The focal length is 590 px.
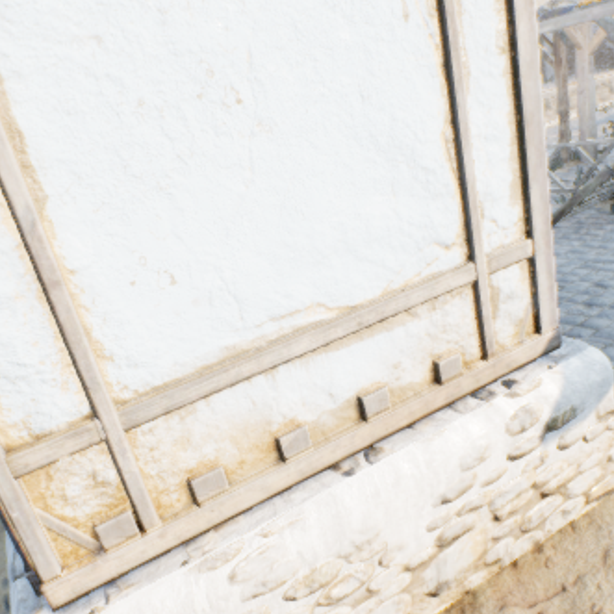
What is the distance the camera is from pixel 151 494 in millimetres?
2515

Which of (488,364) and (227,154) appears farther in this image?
(488,364)

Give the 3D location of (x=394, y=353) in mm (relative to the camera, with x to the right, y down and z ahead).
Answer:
(440, 246, 3008)

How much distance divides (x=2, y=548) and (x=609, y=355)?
538cm

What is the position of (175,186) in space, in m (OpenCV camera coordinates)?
(-0.51, -0.46, 2.34)

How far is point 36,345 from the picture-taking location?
2.20 m

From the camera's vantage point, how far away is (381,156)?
2762mm

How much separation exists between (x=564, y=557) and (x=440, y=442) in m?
1.13

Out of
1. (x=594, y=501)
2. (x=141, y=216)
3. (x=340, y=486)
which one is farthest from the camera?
(x=594, y=501)

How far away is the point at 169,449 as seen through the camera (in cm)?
252

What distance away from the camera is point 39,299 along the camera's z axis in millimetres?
2177

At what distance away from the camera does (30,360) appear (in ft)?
7.20

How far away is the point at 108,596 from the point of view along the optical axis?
2366 mm

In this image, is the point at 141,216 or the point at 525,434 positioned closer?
the point at 141,216

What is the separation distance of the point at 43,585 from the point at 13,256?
1.32 metres

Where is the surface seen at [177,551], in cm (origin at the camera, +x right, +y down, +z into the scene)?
(-57, 108, 254)

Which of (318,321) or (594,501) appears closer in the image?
(318,321)

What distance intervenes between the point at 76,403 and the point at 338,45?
1.82 meters

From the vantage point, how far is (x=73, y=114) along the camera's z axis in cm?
213

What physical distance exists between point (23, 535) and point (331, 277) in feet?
5.47

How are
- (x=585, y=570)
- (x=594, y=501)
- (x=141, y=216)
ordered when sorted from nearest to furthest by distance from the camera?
(x=141, y=216)
(x=585, y=570)
(x=594, y=501)

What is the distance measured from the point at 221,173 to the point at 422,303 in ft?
3.93

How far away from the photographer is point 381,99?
2709 millimetres
